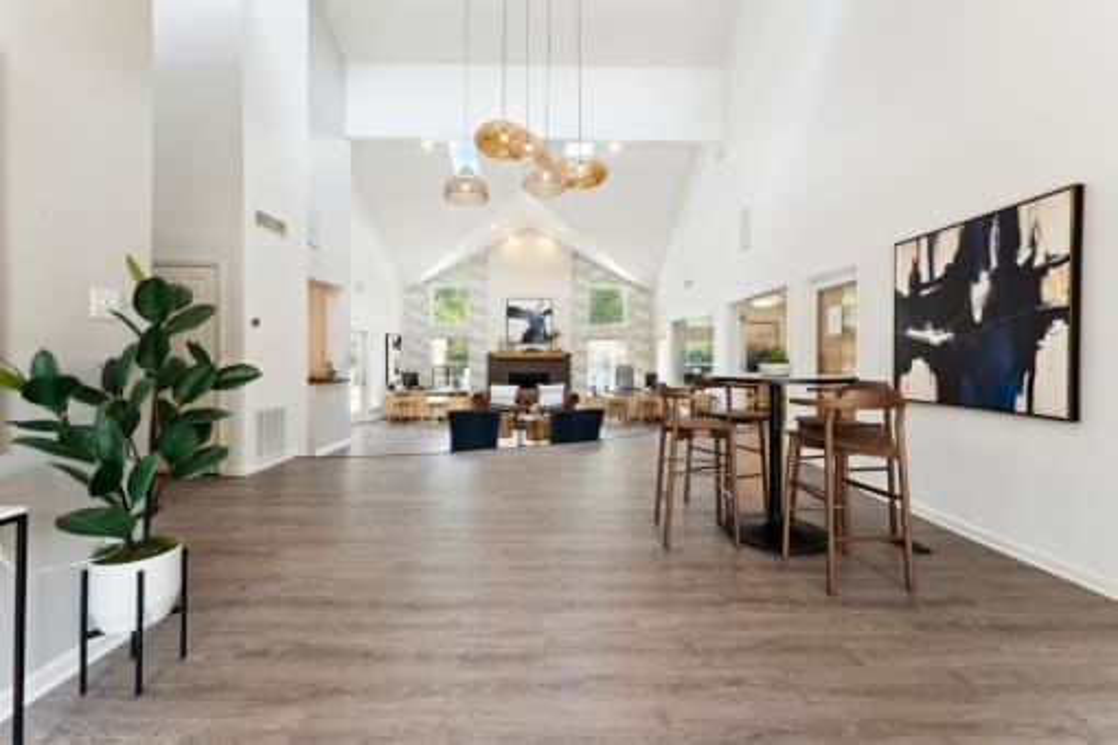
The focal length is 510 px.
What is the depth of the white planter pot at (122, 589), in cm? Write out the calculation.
Opposite edges: (88, 589), (181, 589)
Real span ~ 29.9 cm
Span in the image = 181 - 88 = 93 px
Distance from the camera = focal length * real span / span in the image = 510 * 29.9 / 93 = 164.0 cm
